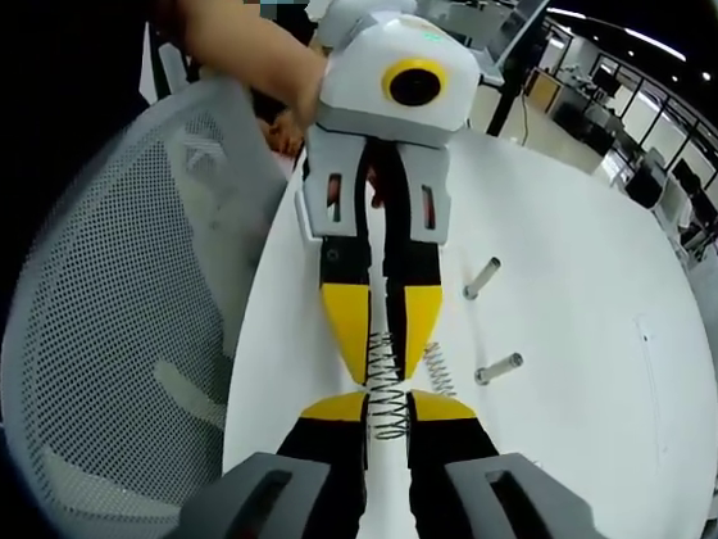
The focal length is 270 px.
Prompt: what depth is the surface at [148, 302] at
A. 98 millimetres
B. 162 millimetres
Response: B

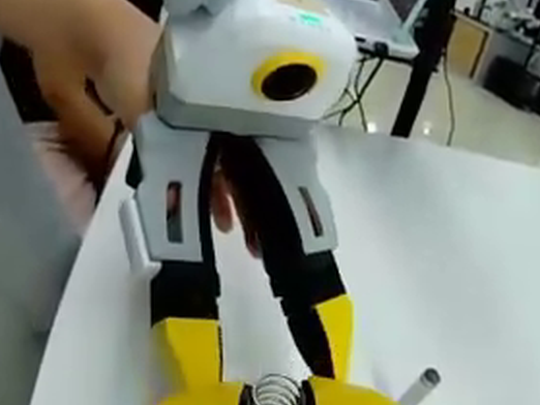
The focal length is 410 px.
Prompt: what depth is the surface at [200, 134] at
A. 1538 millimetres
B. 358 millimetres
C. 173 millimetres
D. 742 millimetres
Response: C

